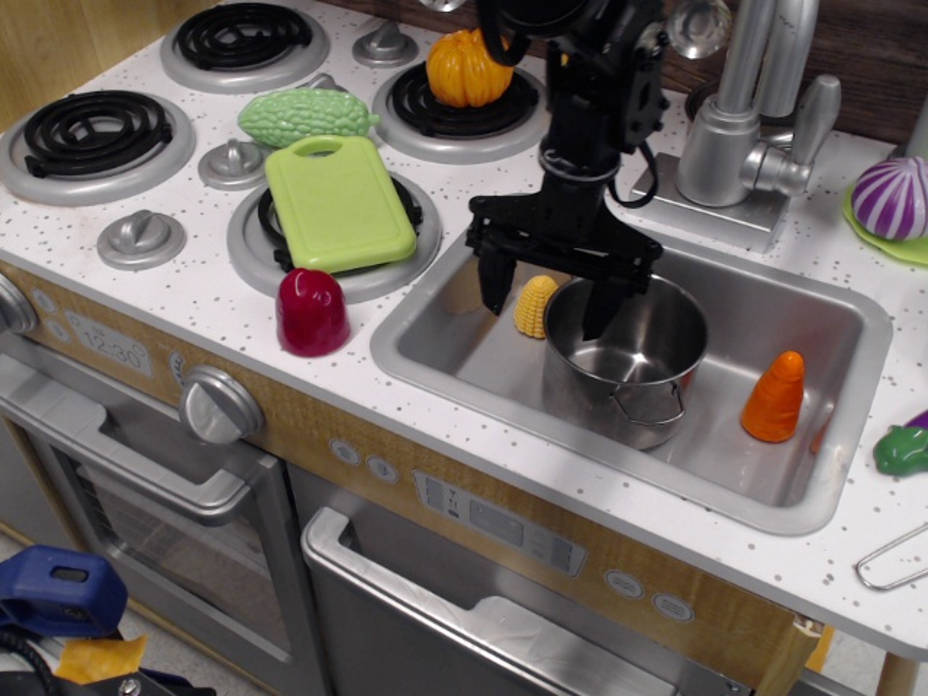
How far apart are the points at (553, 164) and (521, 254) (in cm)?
6.9
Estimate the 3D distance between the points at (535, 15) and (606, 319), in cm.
21.2
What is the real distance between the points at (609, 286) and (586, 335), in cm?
4.2
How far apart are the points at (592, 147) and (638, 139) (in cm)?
2.5
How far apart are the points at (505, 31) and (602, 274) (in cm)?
17.4
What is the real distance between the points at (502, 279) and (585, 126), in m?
0.107
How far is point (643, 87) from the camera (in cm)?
38.5
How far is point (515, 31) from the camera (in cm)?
31.8
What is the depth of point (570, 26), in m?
0.314
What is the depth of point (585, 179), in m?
0.415
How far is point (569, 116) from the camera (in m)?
0.406
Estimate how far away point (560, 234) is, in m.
0.452
